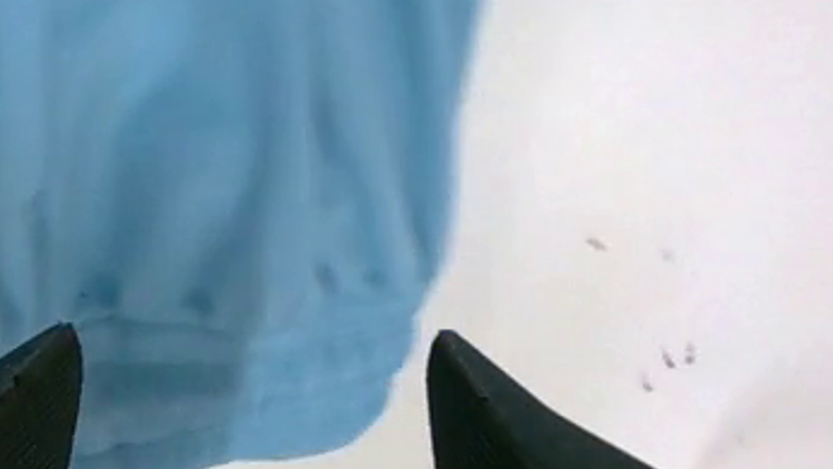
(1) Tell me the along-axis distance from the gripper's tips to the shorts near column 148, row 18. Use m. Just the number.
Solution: 0.139
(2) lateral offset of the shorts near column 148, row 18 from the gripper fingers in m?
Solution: left by 0.036
